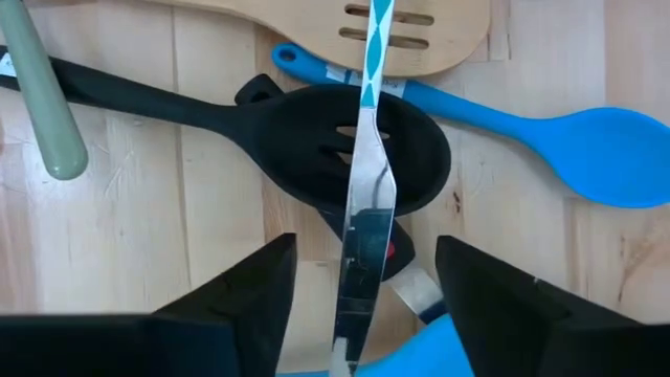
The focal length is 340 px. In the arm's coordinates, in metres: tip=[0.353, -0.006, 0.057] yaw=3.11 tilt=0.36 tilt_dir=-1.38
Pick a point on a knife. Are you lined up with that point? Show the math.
Knife: at (360, 226)
Going straight down, the gripper lands at: (368, 240)
Gap right in the image ≈ -0.002 m
Gap up in the image ≈ 0.005 m
Image right, in the arm's axes = (cos(yaw), sin(yaw)) = (cos(3.11), sin(3.11)) = (-1.000, 0.032)
Image up, in the arm's axes = (-sin(yaw), cos(yaw)) = (-0.032, -1.000)
Move = gap right × image right + gap up × image up = -0.002 × (-1.000, 0.032) + 0.005 × (-0.032, -1.000) = (0.002, -0.005) m
New position = tip + move = (0.353, -0.006) + (0.002, -0.005) = (0.355, -0.011) m
Distance to move = √(0.002² + (-0.005)²) = 0.005 m
Lined up (within 0.02 m)? 0.005 < 0.02, so yes
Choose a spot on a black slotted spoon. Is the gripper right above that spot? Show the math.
Black slotted spoon: at (313, 141)
Going straight down, the gripper lands at: (368, 240)
Gap right in the image ≈ -0.024 m
Gap up in the image ≈ 0.039 m
Image right, in the arm's axes = (cos(yaw), sin(yaw)) = (cos(3.11), sin(3.11)) = (-1.000, 0.032)
Image up, in the arm's axes = (-sin(yaw), cos(yaw)) = (-0.032, -1.000)
Move = gap right × image right + gap up × image up = -0.024 × (-1.000, 0.032) + 0.039 × (-0.032, -1.000) = (0.023, -0.040) m
New position = tip + move = (0.353, -0.006) + (0.023, -0.040) = (0.376, -0.046) m
Distance to move = √(0.023² + (-0.040)²) = 0.046 m
Lined up (within 0.02 m)? 0.046 ≥ 0.02, so no
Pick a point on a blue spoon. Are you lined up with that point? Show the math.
Blue spoon: at (586, 147)
Going straight down, the gripper lands at: (368, 240)
Gap right in the image ≈ 0.101 m
Gap up in the image ≈ 0.038 m
Image right, in the arm's axes = (cos(yaw), sin(yaw)) = (cos(3.11), sin(3.11)) = (-1.000, 0.032)
Image up, in the arm's axes = (-sin(yaw), cos(yaw)) = (-0.032, -1.000)
Move = gap right × image right + gap up × image up = 0.101 × (-1.000, 0.032) + 0.038 × (-0.032, -1.000) = (-0.102, -0.035) m
New position = tip + move = (0.353, -0.006) + (-0.102, -0.035) = (0.251, -0.041) m
Distance to move = √((-0.102)² + (-0.035)²) = 0.108 m
Lined up (within 0.02 m)? 0.108 ≥ 0.02, so no
